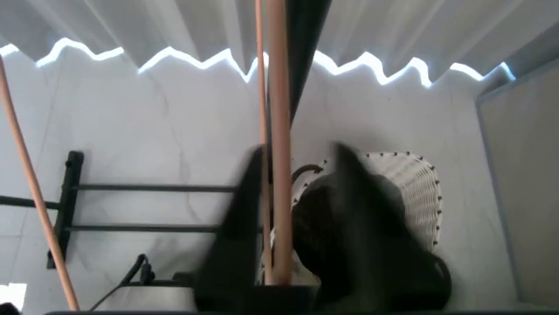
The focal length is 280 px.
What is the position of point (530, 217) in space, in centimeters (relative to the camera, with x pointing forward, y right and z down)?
(97.2, 88.9, 21.5)

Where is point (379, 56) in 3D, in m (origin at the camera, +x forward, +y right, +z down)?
(1.103, 0.402, -0.391)

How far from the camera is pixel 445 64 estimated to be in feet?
3.547

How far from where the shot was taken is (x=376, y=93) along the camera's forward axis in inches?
45.57

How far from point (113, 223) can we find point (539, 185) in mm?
1490

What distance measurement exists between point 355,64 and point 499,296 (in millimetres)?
1023

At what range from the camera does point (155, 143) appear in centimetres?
107.2

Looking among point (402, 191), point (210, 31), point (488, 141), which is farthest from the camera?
point (488, 141)

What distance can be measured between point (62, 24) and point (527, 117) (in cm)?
163.7

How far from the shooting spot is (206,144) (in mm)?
1083

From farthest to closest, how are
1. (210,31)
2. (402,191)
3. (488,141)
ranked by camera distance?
(488,141)
(210,31)
(402,191)

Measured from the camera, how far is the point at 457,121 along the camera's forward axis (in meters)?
1.149

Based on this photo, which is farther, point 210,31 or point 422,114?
point 422,114

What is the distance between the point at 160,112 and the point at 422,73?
1.078m

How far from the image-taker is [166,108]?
1.105 m

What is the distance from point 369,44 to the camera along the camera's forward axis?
3.446 feet

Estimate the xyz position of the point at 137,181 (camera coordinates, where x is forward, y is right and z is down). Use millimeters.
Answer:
(1036, -513, 93)

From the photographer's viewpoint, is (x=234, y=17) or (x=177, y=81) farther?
(x=177, y=81)

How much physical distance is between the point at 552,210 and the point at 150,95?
1477 mm

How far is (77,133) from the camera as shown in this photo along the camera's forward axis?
3.479 ft

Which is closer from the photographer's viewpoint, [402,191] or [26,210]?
[402,191]

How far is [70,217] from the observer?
984mm

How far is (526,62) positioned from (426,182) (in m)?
0.800
